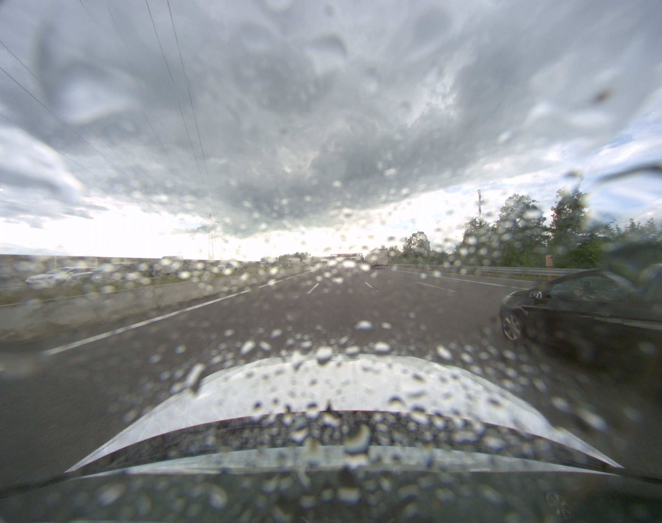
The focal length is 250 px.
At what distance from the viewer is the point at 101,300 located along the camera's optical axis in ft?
22.3

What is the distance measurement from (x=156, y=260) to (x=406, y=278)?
47.6 meters

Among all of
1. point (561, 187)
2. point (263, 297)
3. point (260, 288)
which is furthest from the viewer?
point (561, 187)

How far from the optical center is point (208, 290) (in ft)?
40.2

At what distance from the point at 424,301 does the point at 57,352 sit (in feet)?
31.2

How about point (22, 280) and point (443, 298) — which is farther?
point (22, 280)

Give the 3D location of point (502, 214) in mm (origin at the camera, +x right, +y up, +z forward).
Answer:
(30078, 8174, 44577)

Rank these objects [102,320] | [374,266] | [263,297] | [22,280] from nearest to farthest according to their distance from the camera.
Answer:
[102,320] < [263,297] < [22,280] < [374,266]

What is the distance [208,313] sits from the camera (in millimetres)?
7821

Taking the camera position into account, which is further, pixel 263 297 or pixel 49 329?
pixel 263 297

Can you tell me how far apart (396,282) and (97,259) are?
41.5m

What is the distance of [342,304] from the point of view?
8954 millimetres

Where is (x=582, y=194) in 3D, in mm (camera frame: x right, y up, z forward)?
(30044, 7874, 30197)

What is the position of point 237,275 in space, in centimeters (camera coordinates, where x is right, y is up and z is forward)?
(-632, -99, 1587)

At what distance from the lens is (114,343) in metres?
4.92

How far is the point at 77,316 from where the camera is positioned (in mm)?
6162

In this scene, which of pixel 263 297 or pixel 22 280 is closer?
pixel 263 297

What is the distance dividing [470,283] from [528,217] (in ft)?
93.1

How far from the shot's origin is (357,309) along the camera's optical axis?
26.1ft

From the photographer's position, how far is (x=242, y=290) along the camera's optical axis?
14349 mm

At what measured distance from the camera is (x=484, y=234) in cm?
3375

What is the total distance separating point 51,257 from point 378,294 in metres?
39.7

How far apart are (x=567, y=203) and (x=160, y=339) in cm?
4289
